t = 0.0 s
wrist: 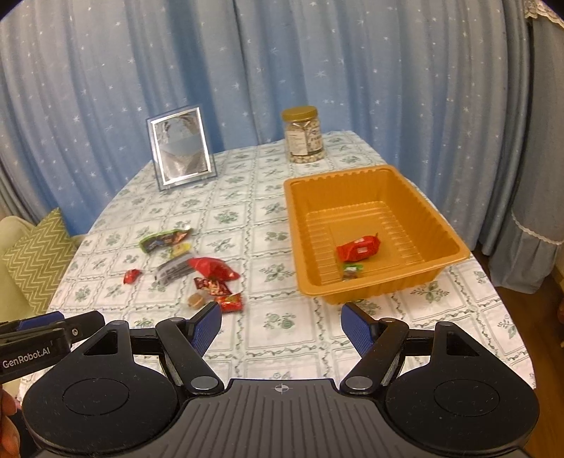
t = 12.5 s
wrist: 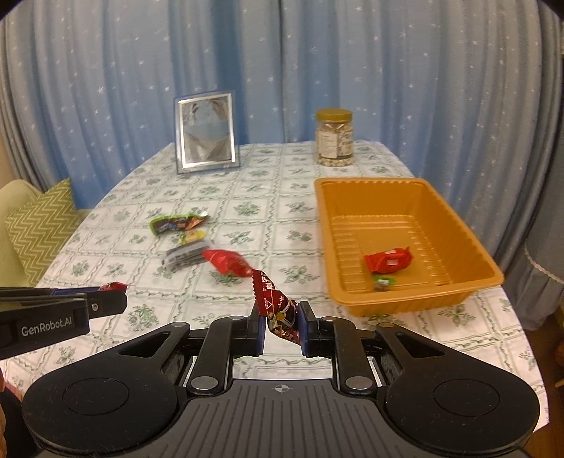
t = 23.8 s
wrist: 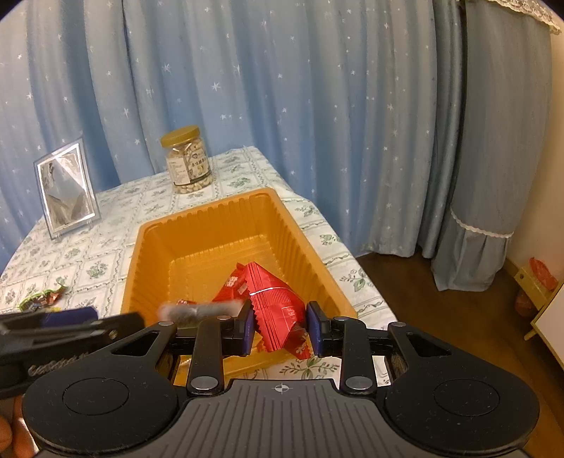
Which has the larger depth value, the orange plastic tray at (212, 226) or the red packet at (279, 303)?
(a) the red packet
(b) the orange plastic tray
b
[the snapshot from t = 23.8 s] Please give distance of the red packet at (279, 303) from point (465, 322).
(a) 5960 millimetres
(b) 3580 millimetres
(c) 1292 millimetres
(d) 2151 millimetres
c
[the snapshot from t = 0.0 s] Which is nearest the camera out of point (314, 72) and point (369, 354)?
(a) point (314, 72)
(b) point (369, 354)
b
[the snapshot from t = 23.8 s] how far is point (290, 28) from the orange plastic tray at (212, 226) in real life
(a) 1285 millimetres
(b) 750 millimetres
b
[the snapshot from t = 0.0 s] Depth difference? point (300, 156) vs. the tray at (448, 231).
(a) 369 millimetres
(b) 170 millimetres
a
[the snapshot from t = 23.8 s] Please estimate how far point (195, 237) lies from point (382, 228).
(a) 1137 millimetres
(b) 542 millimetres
a
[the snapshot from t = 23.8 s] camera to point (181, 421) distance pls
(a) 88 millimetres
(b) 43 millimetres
b
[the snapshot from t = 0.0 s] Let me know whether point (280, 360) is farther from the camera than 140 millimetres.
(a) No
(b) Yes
b
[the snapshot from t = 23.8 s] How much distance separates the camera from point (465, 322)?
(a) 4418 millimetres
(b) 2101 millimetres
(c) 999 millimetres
c
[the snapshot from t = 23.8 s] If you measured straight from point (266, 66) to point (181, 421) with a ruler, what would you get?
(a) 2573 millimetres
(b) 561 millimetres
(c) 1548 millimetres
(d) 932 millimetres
d
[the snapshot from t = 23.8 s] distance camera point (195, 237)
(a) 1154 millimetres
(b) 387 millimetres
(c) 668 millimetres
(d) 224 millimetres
b
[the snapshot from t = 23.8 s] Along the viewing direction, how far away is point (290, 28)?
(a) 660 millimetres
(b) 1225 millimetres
a
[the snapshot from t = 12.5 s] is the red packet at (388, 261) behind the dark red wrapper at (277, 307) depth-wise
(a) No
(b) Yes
b
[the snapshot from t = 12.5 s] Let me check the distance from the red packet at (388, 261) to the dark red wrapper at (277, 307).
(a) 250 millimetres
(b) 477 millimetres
a
